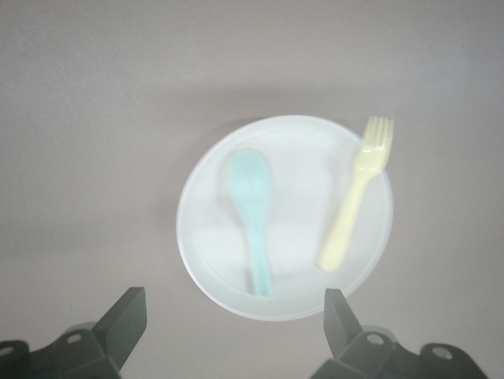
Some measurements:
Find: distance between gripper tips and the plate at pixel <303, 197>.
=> 15.0 centimeters
